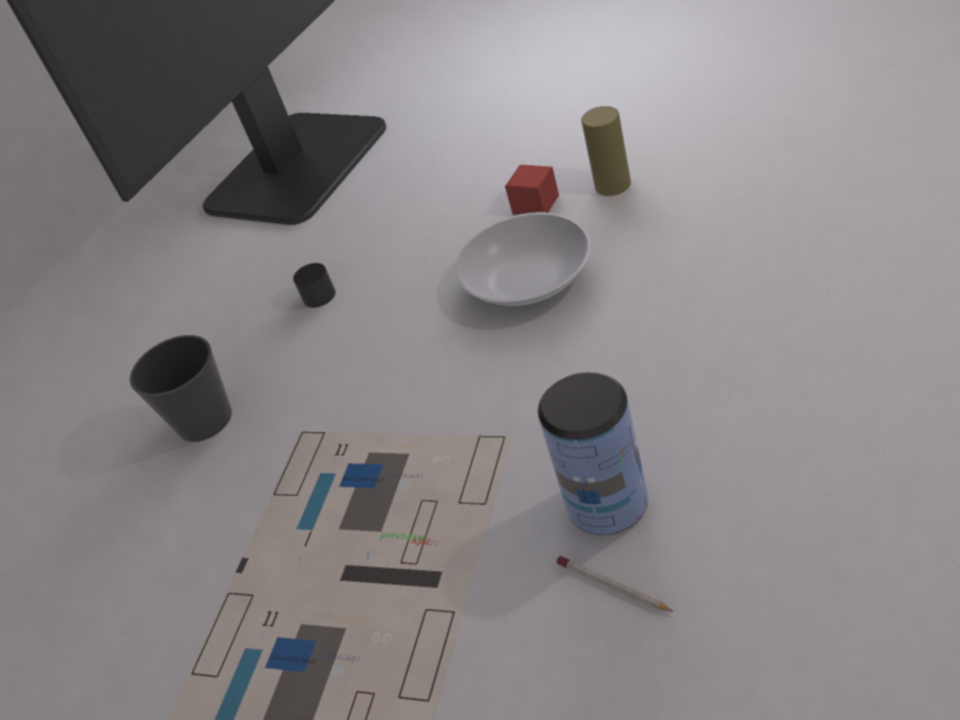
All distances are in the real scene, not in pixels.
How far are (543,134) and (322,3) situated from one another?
1.103ft

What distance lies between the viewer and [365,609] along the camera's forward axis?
0.829 meters

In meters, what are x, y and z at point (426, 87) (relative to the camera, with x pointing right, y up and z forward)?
(-0.072, 0.365, 1.415)

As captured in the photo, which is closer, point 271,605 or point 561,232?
point 271,605

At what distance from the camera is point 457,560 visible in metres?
0.842

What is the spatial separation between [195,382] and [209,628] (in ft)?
0.753

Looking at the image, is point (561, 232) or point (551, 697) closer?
point (551, 697)

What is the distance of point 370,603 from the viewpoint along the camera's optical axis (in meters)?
0.832

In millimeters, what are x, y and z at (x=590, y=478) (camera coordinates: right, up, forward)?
(81, -87, 773)

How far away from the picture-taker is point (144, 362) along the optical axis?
1006mm

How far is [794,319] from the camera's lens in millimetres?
942

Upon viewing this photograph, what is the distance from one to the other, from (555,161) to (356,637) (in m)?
0.624

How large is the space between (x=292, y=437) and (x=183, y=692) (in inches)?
10.22

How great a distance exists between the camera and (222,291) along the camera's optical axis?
1189 mm

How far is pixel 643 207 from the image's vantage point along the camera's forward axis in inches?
43.79

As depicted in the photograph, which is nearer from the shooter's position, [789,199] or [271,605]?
[271,605]

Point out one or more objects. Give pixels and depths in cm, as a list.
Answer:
- bowl (523,258): 109.3 cm
- cylinder (606,150): 110.0 cm

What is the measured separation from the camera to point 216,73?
3.905 feet
